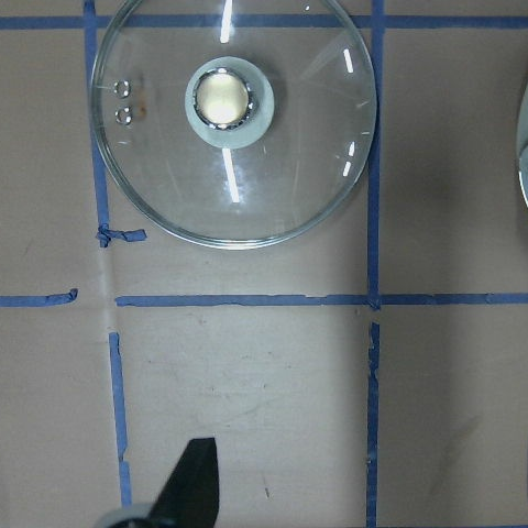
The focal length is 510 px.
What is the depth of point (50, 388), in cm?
47.8
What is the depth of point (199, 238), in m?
0.453
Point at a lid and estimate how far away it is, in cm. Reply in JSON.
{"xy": [294, 166], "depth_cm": 44.5}
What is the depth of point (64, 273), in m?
0.460
